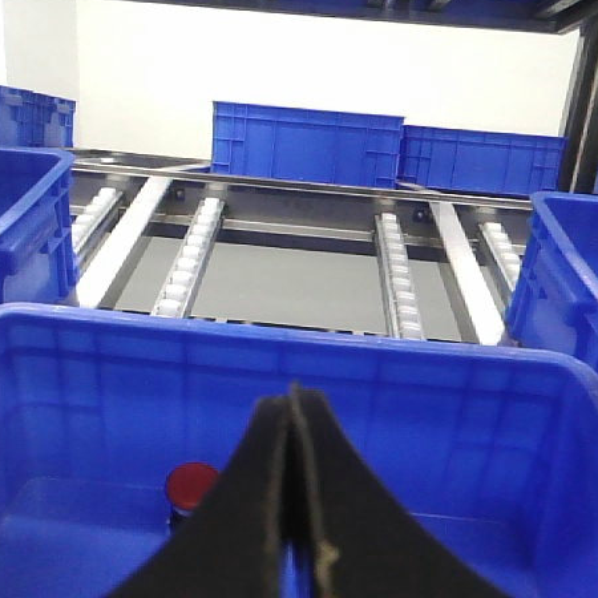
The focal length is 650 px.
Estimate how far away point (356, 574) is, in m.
0.06
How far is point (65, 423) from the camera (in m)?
0.51
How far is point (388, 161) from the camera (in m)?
1.47
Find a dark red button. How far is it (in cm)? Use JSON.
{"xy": [192, 479], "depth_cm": 45.1}
